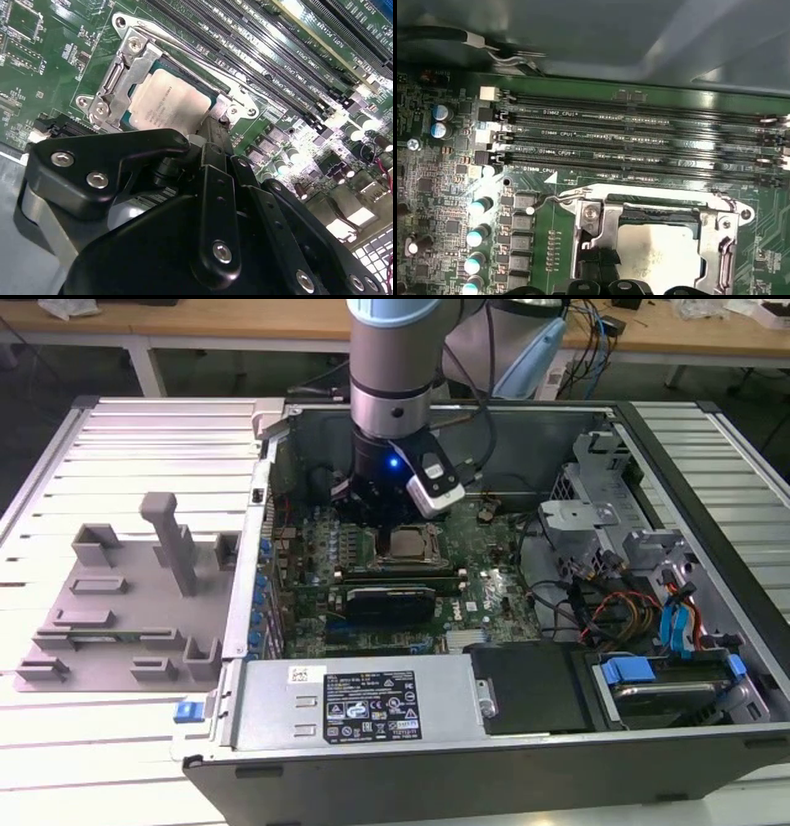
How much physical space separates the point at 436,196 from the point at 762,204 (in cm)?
17.4

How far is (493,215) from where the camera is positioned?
17.0 centimetres

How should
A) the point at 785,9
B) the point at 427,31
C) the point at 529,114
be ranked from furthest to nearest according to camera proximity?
the point at 529,114
the point at 427,31
the point at 785,9

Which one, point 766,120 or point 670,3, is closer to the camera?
point 670,3

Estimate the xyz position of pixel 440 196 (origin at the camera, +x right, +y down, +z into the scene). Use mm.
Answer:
(-82, 26, 169)

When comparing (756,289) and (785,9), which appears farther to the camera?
(756,289)

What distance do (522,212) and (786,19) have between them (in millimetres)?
139

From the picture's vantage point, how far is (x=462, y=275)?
17.0 centimetres

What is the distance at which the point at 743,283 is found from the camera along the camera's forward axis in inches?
7.01

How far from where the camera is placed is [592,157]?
0.562ft

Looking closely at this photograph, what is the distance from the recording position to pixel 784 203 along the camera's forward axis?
17.8 centimetres

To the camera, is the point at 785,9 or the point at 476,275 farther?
the point at 476,275

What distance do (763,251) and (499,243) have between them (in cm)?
14.1

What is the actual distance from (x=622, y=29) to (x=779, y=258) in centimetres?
15.2

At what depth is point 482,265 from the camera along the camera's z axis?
166 millimetres

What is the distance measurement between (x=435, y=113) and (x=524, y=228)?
0.242 feet

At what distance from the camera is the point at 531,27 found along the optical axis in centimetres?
11.1

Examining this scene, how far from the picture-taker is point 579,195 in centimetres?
17.1

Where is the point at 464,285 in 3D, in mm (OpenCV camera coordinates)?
(-65, 70, 162)

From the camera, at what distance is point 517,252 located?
168 mm

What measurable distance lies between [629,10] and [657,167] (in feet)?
0.322

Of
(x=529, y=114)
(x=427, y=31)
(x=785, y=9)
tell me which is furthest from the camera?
(x=529, y=114)

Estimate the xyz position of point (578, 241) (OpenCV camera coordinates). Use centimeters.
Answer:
(-0.8, 4.7, 16.5)
